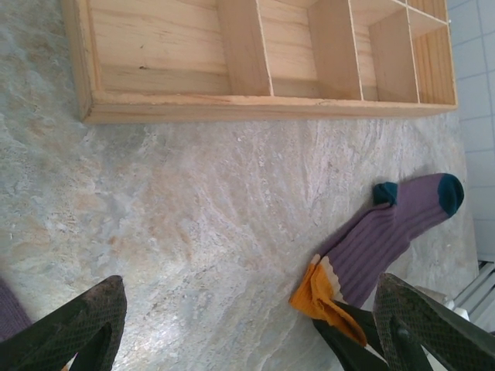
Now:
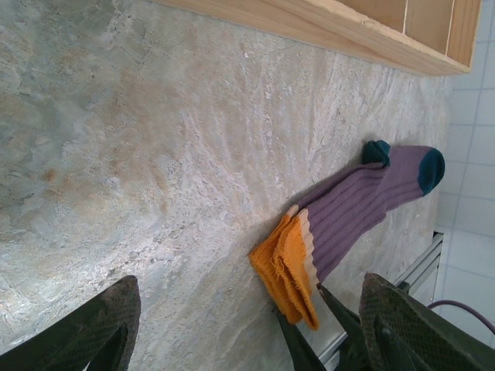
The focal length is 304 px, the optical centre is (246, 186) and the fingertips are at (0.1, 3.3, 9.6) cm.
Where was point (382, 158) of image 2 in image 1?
[388, 198]
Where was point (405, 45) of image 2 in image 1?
[368, 107]
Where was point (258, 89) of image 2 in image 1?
[252, 161]
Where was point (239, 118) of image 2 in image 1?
[240, 184]
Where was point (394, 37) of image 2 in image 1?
[353, 105]
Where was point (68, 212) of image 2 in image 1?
[124, 264]
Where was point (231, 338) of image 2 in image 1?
[258, 365]
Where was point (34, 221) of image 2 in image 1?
[104, 271]
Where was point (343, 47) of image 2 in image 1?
[320, 116]
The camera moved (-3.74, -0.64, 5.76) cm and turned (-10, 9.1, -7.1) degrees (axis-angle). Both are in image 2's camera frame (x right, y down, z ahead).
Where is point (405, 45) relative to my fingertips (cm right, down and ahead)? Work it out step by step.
In image 1: (368, 107)
Lens distortion: small
Corrected for the turn = (368, 107) rotated by (10, -9.1, 7.1) degrees = (332, 66)
Parallax in x = 332 - 405 = -73 px
Pixels from centre = 332 - 246 = 86 px
Depth = (focal length * move right - pixels from centre * move ahead) / parallax = (304 * (-3.74) - 86 * 5.76) / (-73) = (-1136.96 - 495.36) / (-73) = -1632.32 / (-73) = 22.4 cm
Right of the camera ~ 11.8 cm
Down from the camera ~ -10.6 cm
From the fingertips = (right, down, depth) - fingertips = (11.8, -10.6, 22.4) - (0.1, 3.3, 9.6) = (11.7, -13.9, 12.8) cm
Would the fingertips close on that exact spot? no
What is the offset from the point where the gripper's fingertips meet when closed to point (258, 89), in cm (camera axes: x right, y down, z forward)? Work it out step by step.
In image 1: (252, 161)
Lens distortion: small
Corrected for the turn = (252, 161) rotated by (10, -9.1, 7.1) degrees = (209, 104)
Parallax in x = 209 - 258 = -49 px
Pixels from centre = 209 - 246 = -37 px
Depth = (focal length * move right - pixels from centre * move ahead) / parallax = (304 * (-3.74) - (-37) * 5.76) / (-49) = (-1136.96 - (-213.12)) / (-49) = -923.84 / (-49) = 18.9 cm
Right of the camera = (x - centre x) * depth / focal length = (258 - 246) * 18.9 / 304 = 0.7 cm
Down from the camera = (y - centre y) * depth / focal length = (89 - 186) * 18.9 / 304 = -6.0 cm
From the fingertips = (right, down, depth) - fingertips = (0.7, -6.0, 18.9) - (0.1, 3.3, 9.6) = (0.6, -9.3, 9.3) cm
Would the fingertips close on that exact spot? no
